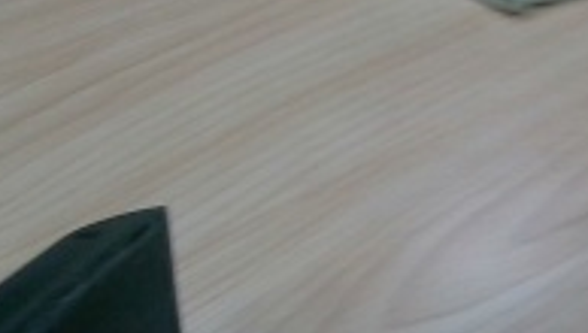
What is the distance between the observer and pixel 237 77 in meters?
0.21

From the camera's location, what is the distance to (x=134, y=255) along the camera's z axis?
0.268 ft

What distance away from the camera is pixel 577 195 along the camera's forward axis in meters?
0.16

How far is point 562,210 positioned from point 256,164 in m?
0.08

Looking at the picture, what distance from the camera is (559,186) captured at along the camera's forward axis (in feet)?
0.55

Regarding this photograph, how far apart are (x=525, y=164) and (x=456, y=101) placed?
0.103 ft

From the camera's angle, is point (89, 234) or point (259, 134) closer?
point (89, 234)

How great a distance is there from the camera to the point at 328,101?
199mm

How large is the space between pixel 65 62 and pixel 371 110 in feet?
0.32

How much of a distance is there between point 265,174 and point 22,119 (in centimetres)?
7.5

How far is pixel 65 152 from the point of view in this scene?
0.643 ft

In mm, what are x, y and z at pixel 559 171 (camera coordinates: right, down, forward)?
(72, 1, 170)

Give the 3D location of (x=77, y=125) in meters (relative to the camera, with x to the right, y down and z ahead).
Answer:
(-0.060, -0.011, 0.204)

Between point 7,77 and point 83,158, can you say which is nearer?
point 83,158

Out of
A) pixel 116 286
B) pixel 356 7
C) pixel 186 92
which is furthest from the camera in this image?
pixel 356 7

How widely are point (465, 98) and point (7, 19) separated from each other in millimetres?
155

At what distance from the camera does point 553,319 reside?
5.51 inches

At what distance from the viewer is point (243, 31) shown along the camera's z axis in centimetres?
22.8

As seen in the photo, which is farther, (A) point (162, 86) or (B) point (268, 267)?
(A) point (162, 86)

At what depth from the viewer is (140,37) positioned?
0.23 metres

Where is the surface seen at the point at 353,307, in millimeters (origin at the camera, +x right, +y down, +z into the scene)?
(14, 32, 150)

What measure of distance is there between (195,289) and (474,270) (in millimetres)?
66

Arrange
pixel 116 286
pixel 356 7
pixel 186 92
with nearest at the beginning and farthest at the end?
pixel 116 286, pixel 186 92, pixel 356 7
